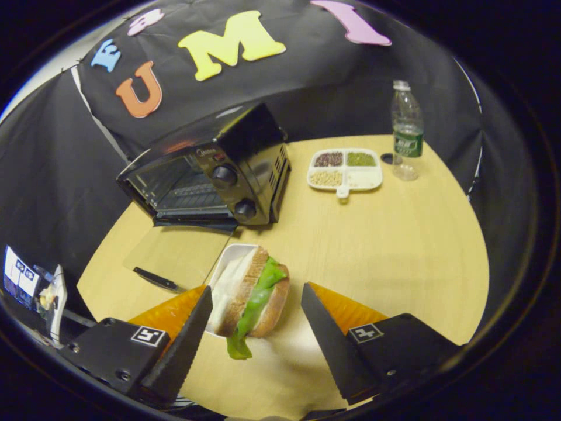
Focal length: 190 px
The surface at (144,199) — depth?
about 38.3 cm
Compute the norm of the vector from the surface at (252,78) to the surface at (144,199).
about 54.4 cm
Give the 3D distance separating the surface at (350,93) and the surface at (158,235).
about 78.3 cm
Work out whether the surface at (350,93) or the surface at (376,186) is the more distant one.
the surface at (350,93)
depth of the surface at (340,87) relative to the surface at (357,204), how much more
about 8.1 cm
